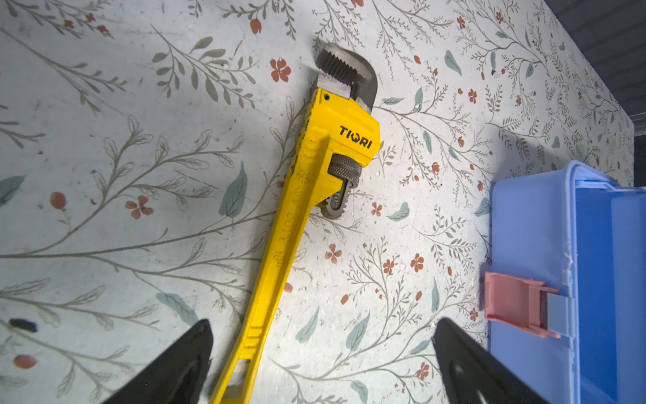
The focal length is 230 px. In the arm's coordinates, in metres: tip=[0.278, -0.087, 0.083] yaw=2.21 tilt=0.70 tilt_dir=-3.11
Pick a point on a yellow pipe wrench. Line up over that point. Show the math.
Yellow pipe wrench: at (339, 142)
Where the gripper would land: (281, 293)
Offset right in the image ≈ 0.039 m
Offset up in the image ≈ 0.097 m
Image right, in the arm's axes = (cos(yaw), sin(yaw)) = (cos(2.21), sin(2.21)) = (-0.597, 0.803)
Image up, in the arm's axes = (-sin(yaw), cos(yaw)) = (-0.803, -0.597)
Move = offset right * image right + offset up * image up = 0.039 * (-0.597, 0.803) + 0.097 * (-0.803, -0.597) = (-0.101, -0.027) m
Target = tip + move = (0.278, -0.087) + (-0.101, -0.027) = (0.177, -0.114) m
Distance to move = sqrt((-0.101)^2 + (-0.027)^2) = 0.105 m
Lined up before the move (within 0.02 m)? 0.105 >= 0.02, so no
